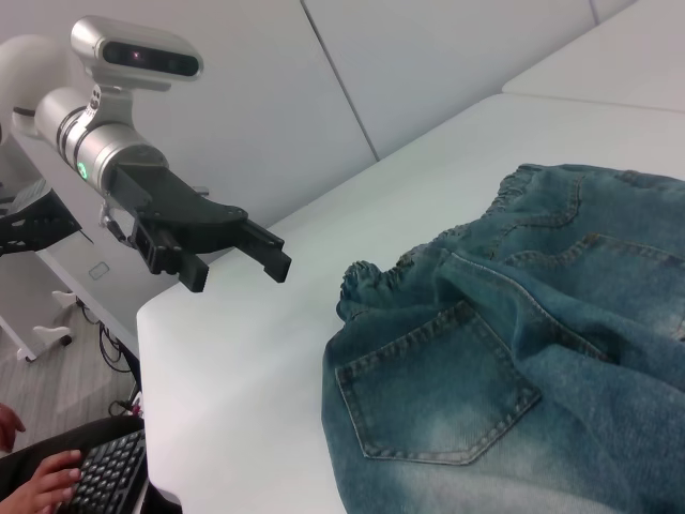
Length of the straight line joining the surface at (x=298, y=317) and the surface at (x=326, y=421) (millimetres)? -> 196 mm
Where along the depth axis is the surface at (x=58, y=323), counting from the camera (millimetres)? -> 3577 mm
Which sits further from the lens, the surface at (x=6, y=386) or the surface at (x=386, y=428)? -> the surface at (x=6, y=386)
